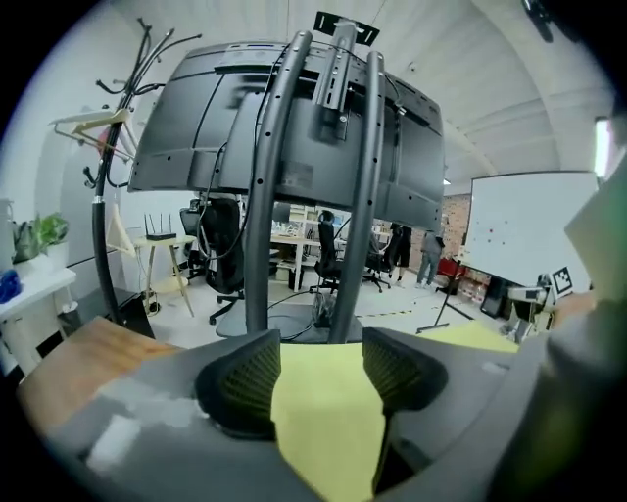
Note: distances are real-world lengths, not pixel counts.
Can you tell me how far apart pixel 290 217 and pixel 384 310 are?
2038 mm

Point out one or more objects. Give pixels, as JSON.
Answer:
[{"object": "tablecloth", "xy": [328, 421]}]

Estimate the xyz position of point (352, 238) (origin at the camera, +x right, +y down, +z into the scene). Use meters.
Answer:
(0.074, -0.031, 0.299)

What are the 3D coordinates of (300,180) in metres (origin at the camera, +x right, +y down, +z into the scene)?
(-0.039, -0.176, 0.334)

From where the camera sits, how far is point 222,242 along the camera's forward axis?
96.9 centimetres

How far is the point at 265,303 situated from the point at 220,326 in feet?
0.693

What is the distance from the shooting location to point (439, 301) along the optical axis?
7.036ft

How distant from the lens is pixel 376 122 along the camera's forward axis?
244mm

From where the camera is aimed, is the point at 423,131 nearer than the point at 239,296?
Yes

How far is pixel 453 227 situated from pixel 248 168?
433.8 cm

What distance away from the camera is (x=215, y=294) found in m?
1.537

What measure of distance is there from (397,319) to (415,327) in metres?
0.245

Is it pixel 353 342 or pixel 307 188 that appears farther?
pixel 353 342

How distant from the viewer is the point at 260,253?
267 millimetres

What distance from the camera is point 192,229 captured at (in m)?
1.541

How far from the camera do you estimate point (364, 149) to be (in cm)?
26.7

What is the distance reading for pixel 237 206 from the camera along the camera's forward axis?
899 millimetres

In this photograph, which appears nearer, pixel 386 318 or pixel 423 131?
pixel 423 131
